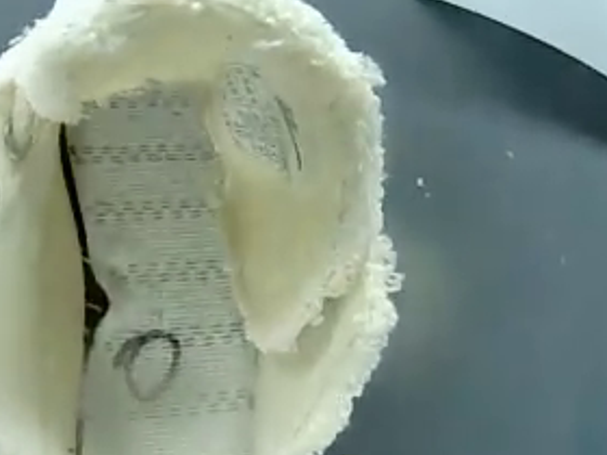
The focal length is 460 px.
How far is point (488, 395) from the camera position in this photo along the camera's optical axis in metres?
0.211

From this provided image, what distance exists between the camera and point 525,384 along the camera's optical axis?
0.222 meters

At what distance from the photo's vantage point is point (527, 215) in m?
0.251

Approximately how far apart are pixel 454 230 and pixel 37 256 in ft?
0.616

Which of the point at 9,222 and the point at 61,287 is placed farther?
the point at 61,287

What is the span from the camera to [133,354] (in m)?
0.142

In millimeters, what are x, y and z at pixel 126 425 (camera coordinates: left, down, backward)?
(56, 65, -132)

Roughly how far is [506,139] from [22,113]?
25.6 cm

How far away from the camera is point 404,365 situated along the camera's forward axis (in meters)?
0.195

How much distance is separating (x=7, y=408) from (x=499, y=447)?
0.226m

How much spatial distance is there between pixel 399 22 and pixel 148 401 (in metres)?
0.243

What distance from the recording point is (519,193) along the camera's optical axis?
0.827ft

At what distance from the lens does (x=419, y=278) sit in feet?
0.685

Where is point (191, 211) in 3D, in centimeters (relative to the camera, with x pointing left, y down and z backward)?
(4.1, -0.6, -16.6)

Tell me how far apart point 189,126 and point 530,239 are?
0.196 m

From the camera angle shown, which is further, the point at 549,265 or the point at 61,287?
the point at 549,265

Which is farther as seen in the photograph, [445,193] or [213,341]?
[445,193]

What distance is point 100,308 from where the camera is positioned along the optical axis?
0.467ft

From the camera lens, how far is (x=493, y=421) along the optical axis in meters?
0.208

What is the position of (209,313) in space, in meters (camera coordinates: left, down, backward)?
(0.033, 0.030, -0.155)

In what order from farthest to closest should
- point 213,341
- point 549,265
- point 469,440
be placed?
point 549,265 > point 469,440 > point 213,341

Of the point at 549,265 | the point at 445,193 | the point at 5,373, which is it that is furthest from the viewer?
the point at 549,265

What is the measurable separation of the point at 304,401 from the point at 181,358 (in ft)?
0.216
